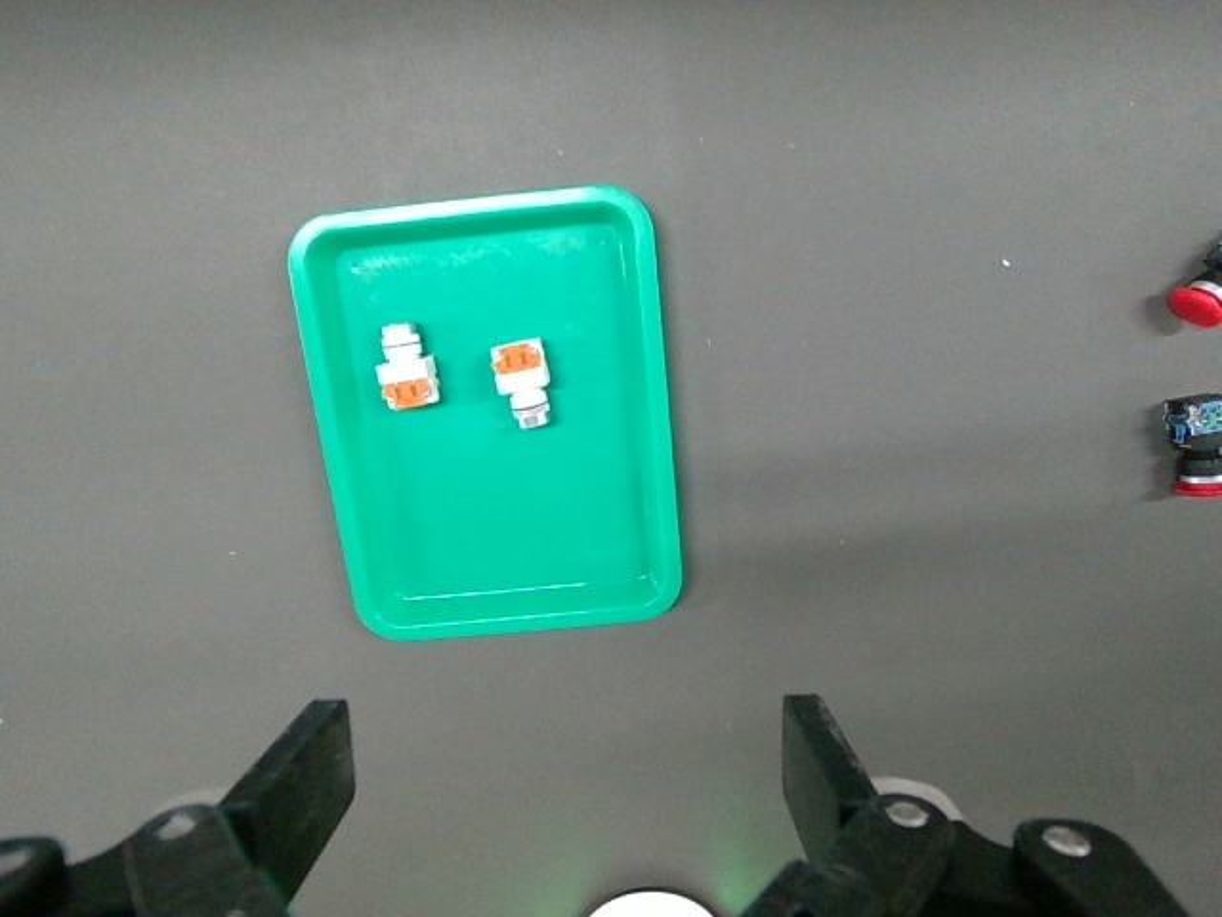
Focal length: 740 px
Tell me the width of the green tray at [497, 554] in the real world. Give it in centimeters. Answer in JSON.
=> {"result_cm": 26.7}
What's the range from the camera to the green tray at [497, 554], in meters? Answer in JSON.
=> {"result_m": 0.611}
